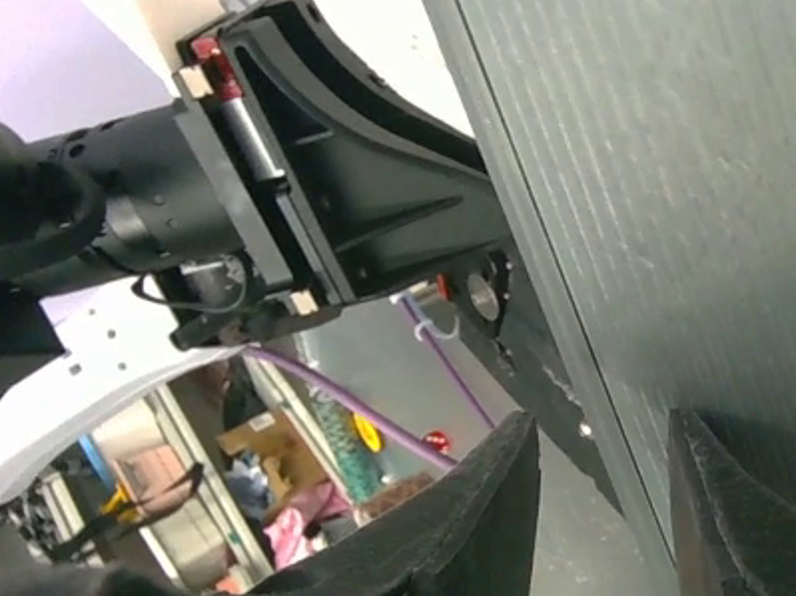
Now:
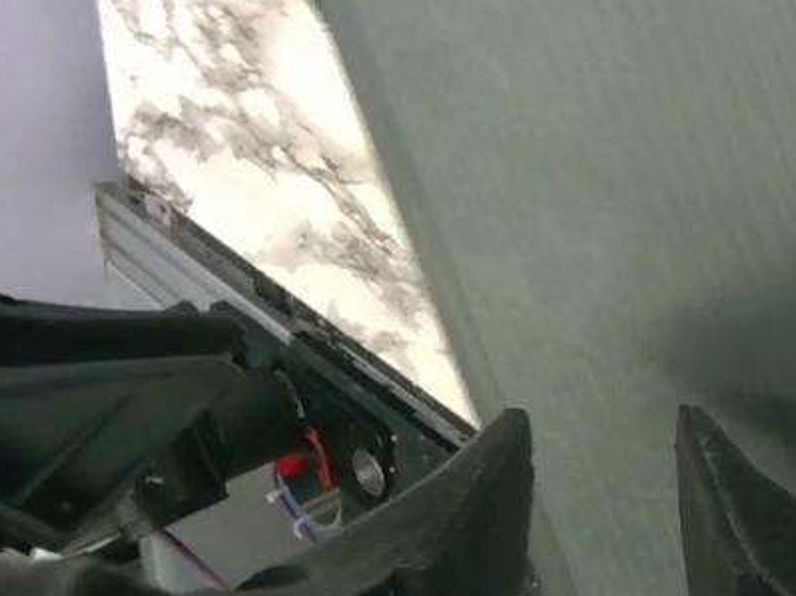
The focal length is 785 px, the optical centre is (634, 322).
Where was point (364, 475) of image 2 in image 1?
[478, 299]
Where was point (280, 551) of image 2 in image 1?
[402, 350]
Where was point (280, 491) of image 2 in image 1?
[398, 290]
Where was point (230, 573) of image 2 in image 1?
[361, 352]
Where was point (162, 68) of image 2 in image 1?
out of view
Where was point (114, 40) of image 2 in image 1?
out of view
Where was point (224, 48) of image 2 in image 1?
out of view
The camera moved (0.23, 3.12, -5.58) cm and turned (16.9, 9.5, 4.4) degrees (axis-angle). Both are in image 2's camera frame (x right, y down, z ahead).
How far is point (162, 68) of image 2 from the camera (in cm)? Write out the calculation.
In image 1: out of view, so can't triangulate
Estimated depth ≈ 51.3 cm
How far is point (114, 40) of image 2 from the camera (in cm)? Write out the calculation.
In image 1: out of view, so can't triangulate
Estimated depth ≈ 54.8 cm
